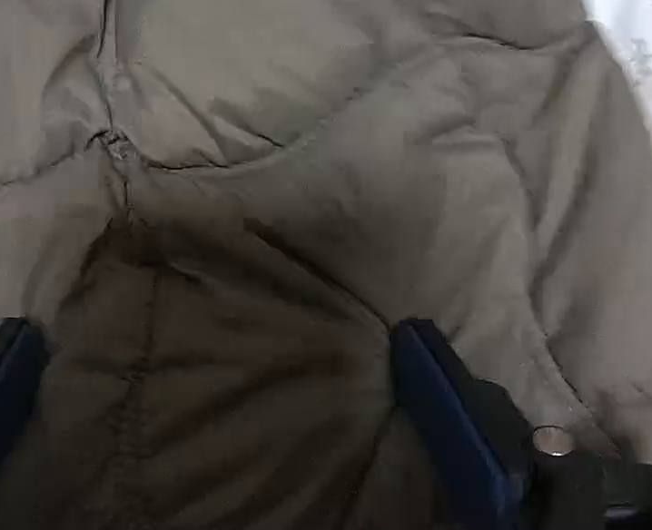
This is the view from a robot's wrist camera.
- the point at x=641, y=83 vs the point at x=546, y=508 closest: point at x=546, y=508
- line length the point at x=492, y=494 to the point at x=564, y=444 (millimetres): 15
- depth of the point at x=526, y=519 (millimetres): 70
- farther from viewpoint the point at x=621, y=7 vs the point at x=506, y=497: point at x=621, y=7
- the point at x=546, y=508 → the point at x=526, y=519 length (millimetres): 4
- 3D distance between the point at x=621, y=7 and the point at x=506, y=497 (millimetres): 263
- depth at the point at x=564, y=444 (millimetres): 79
- the point at x=492, y=494 observed depth (millimetres): 72
